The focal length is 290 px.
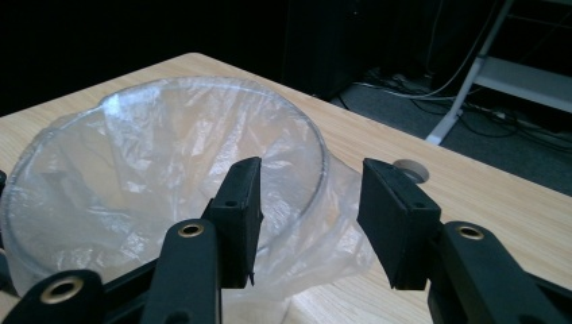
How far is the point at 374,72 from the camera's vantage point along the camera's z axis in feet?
6.846

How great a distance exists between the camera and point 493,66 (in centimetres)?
158.8

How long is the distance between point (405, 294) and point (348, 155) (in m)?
0.200

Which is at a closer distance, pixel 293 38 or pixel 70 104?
pixel 70 104

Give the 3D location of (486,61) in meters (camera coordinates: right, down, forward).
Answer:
(1.092, -0.545, 1.582)

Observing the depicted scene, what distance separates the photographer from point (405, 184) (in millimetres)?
82

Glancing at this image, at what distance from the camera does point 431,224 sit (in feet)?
0.233

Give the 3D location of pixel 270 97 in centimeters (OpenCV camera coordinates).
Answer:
(-1.1, -4.6, 21.2)

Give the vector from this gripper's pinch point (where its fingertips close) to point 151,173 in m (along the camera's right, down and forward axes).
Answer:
(-0.101, 0.002, 0.089)

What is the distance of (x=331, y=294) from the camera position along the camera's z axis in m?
0.267

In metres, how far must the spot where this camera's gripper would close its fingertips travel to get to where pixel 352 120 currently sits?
0.399

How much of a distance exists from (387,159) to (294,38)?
125.6cm

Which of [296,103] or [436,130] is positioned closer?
[296,103]

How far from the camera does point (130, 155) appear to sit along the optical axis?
7.79 inches

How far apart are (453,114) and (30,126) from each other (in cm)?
183.8

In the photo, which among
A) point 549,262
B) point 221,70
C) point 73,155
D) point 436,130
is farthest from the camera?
point 436,130

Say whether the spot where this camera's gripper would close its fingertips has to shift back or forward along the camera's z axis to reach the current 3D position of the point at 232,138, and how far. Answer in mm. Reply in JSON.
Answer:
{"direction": "forward", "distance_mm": 102}

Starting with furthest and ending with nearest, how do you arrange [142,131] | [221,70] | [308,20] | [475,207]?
[308,20], [221,70], [475,207], [142,131]

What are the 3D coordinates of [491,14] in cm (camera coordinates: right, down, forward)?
(104.6, -74.8, 147.6)

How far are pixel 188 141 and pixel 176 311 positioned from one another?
7.13 inches

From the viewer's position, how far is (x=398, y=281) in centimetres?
7.7

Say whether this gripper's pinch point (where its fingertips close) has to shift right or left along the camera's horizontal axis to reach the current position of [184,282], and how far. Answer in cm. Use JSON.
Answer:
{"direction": "left", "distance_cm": 2.7}

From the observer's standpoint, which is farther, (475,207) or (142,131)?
(475,207)

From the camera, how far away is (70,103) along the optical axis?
1.632 feet

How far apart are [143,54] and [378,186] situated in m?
1.327

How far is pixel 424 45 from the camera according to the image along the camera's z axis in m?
1.809

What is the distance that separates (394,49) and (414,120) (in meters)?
0.575
